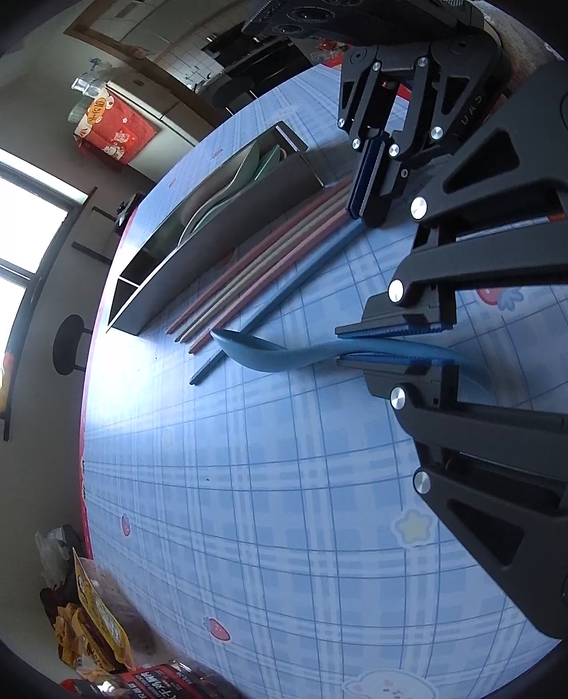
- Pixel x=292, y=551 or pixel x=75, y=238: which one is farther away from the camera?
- pixel x=75, y=238
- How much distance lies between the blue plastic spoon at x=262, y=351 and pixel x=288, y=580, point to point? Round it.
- 13 cm
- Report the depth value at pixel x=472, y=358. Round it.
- 10 cm
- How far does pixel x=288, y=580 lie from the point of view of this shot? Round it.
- 11 cm
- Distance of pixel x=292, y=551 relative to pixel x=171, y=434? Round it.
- 14 cm
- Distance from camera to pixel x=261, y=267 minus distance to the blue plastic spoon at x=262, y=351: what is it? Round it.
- 6 cm
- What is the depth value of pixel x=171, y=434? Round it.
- 20 cm
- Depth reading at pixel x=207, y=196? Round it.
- 25 cm
